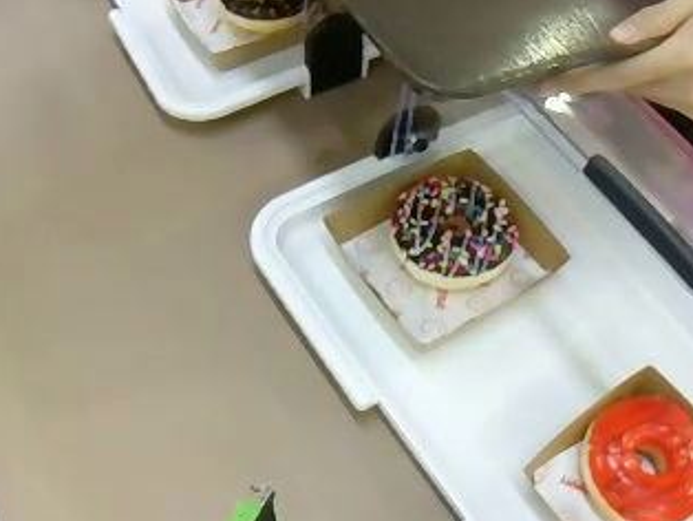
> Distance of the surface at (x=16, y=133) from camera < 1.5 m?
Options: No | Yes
Yes
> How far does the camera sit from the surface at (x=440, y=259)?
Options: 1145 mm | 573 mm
573 mm
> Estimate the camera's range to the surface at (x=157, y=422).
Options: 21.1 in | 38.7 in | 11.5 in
21.1 in
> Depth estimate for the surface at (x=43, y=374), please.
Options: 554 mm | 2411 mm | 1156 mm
554 mm
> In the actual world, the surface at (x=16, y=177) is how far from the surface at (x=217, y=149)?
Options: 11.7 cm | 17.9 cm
17.9 cm
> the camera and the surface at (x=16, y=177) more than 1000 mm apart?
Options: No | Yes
No
